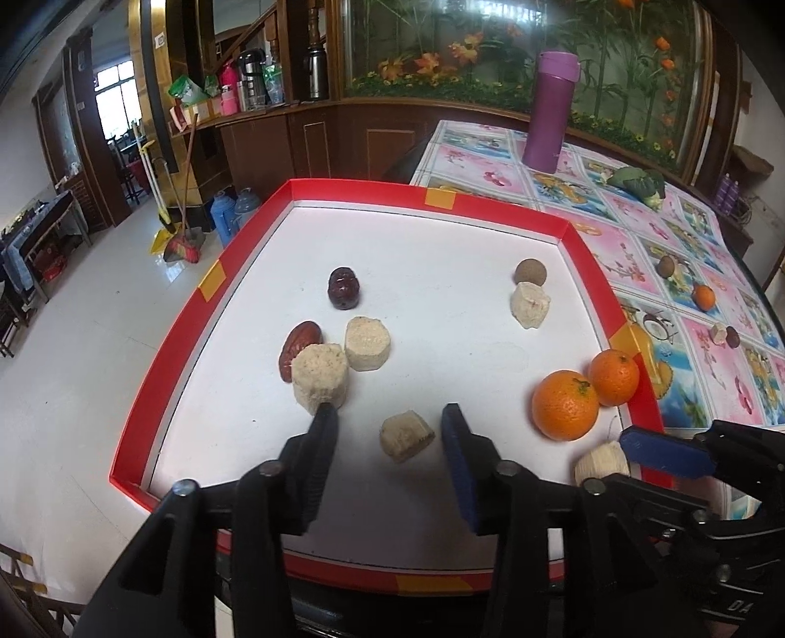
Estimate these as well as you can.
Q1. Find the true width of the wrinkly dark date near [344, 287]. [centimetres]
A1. approx. 1.8 cm

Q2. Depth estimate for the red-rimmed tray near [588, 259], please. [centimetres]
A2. approx. 20.1 cm

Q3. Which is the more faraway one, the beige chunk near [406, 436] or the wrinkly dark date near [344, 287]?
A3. the wrinkly dark date

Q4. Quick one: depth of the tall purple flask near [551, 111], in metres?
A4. approx. 0.323 m

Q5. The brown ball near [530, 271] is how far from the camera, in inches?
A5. approx. 7.5 in

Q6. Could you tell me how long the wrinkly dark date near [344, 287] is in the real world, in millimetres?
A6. approx. 26 mm

